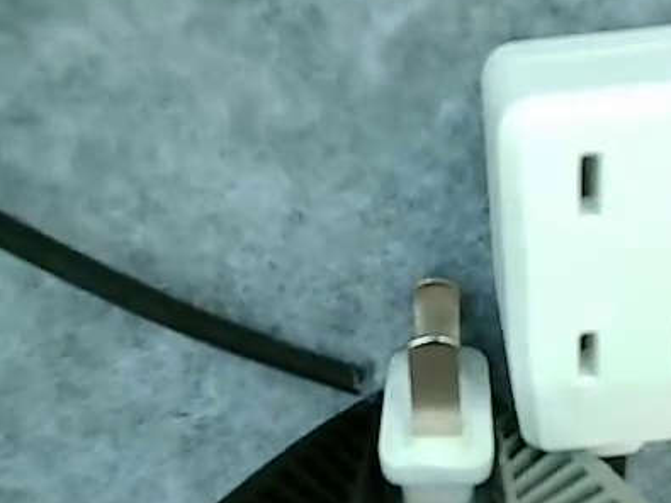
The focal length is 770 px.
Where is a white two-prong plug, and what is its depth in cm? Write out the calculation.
Position in the image: (435, 446)
Endpoints: (379, 439), (493, 439)
Size in pixels = 493 - 379 = 114 px
Actual size: about 1.5 cm
Distance from the camera = focal length * actual size / size in pixels = 770 * 1.5 / 114 = 10.1 cm
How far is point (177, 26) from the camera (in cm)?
8.2
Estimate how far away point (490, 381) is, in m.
0.11
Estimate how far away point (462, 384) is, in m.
0.11
